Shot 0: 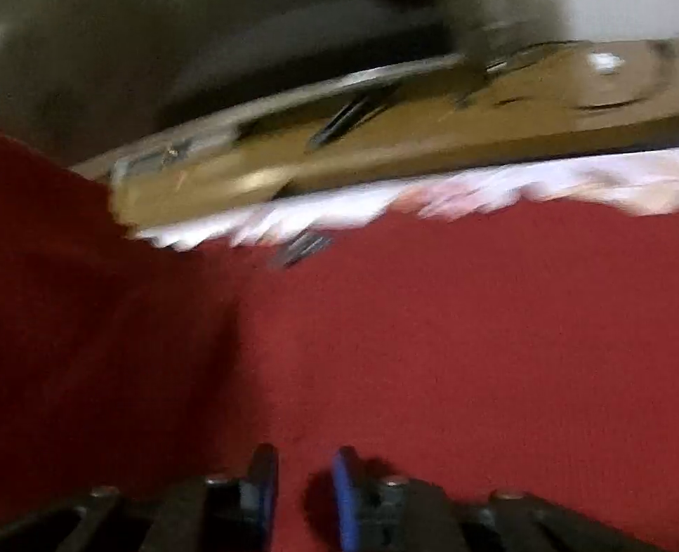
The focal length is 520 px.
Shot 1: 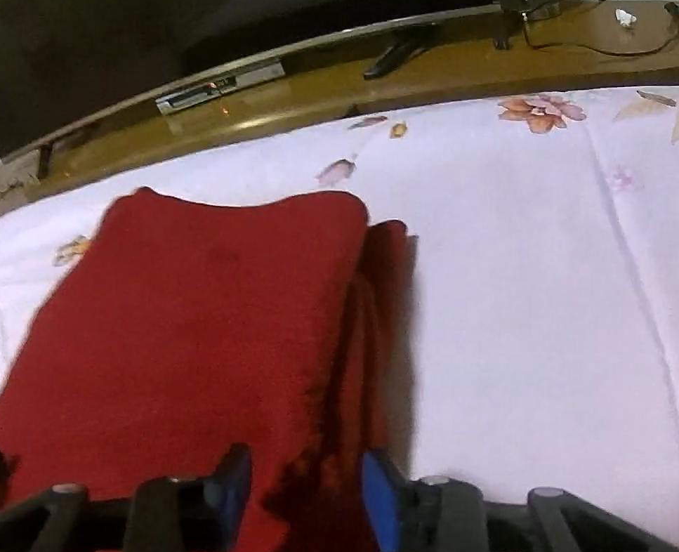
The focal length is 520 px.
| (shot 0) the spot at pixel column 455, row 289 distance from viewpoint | 9 inches |
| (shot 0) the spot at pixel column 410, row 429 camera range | 7 inches |
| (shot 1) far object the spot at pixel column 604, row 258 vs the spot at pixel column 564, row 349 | the spot at pixel column 604, row 258 |
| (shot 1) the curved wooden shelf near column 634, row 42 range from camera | 26 inches |
